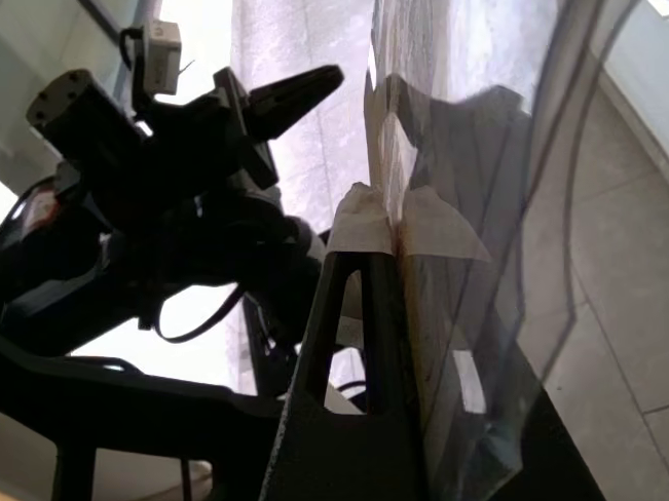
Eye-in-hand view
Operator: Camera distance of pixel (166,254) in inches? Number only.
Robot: 17
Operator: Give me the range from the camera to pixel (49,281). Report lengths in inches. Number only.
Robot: 18
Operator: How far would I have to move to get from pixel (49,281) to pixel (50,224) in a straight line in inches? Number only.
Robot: 2
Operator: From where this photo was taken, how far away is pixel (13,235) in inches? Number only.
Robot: 18
